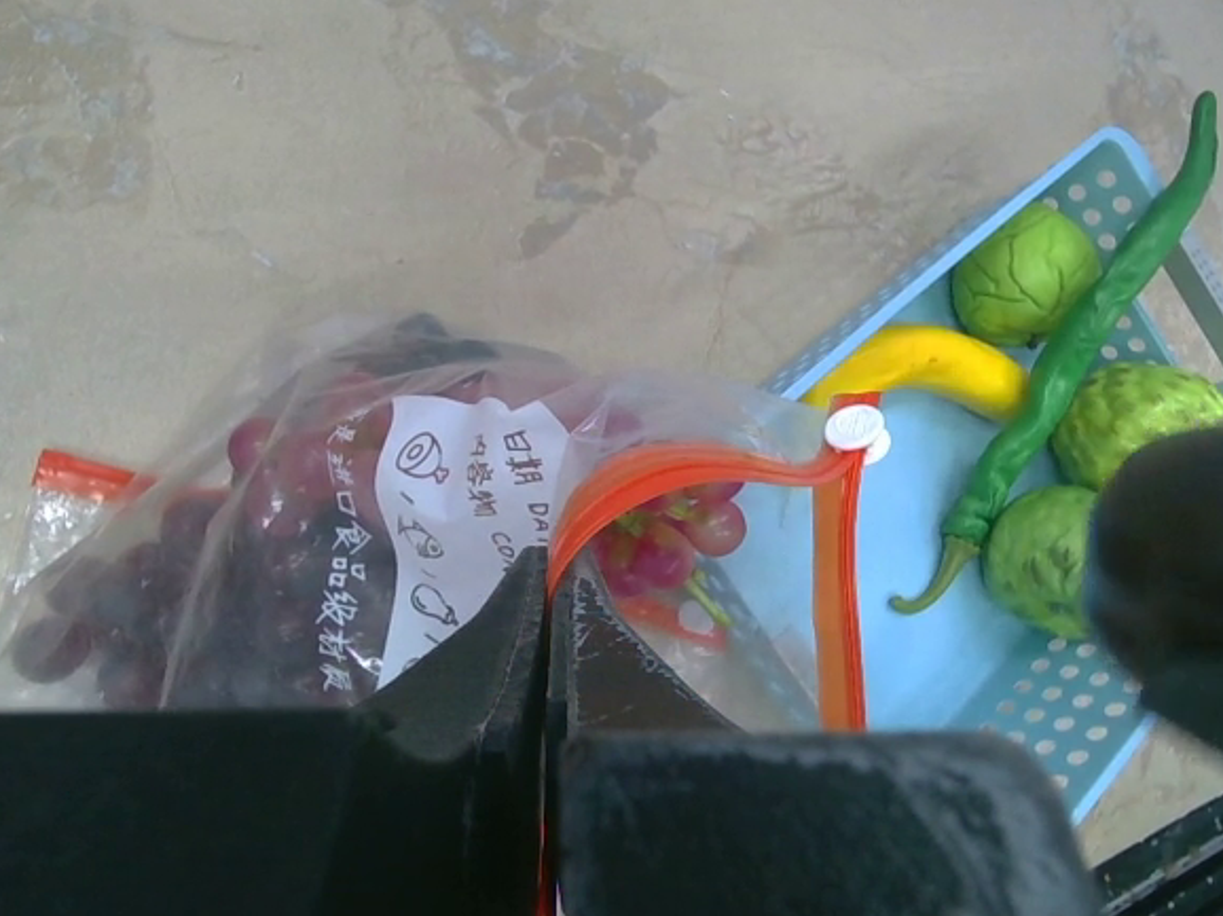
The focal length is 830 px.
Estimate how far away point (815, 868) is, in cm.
2.9
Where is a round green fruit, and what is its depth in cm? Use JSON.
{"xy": [1128, 407], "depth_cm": 39.1}
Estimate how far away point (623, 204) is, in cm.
37.9
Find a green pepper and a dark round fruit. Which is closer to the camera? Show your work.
Green pepper: pixel (1067, 356), depth ≈ 37.6 cm
Dark round fruit: pixel (51, 646), depth ≈ 27.6 cm
Comparison: 27.6 < 37.6
Closer to the camera: dark round fruit
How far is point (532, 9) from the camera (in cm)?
37.6
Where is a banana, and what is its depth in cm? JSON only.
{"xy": [921, 356], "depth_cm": 37.9}
